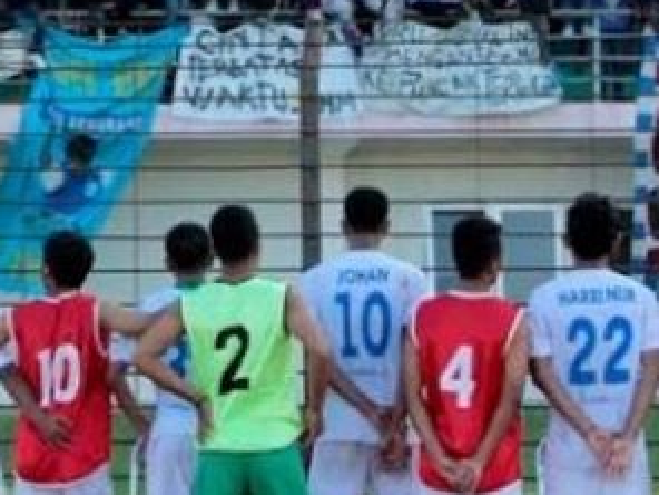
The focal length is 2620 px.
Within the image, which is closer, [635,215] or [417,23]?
[635,215]

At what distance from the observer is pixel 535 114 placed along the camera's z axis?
68.9 ft

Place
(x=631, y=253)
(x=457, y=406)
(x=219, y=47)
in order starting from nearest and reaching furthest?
(x=457, y=406) → (x=631, y=253) → (x=219, y=47)

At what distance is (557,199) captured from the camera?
71.3ft

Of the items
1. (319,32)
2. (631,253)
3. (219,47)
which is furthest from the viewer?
(219,47)

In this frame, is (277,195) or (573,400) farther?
(277,195)

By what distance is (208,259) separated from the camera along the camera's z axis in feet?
36.7

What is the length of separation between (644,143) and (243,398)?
684cm

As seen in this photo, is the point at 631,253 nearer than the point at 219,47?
Yes

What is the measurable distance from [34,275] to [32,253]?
7.68 feet

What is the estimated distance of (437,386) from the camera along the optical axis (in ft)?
35.3

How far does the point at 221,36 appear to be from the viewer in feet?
65.1

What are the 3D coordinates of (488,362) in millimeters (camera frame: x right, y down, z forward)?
(649, 467, 10735)

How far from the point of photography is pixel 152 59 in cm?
1995

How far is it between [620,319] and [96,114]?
941 cm

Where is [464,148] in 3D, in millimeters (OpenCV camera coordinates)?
(1145, -843, 22369)

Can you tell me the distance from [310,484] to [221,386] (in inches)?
37.3

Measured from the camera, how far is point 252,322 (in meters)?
10.7

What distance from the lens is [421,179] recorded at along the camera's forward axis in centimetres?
2285

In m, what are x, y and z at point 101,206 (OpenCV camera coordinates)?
(-1.78, -0.32, 20.45)

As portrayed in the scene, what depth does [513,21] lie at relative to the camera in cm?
1991

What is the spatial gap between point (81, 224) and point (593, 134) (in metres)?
4.20

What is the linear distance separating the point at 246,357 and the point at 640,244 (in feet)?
18.8
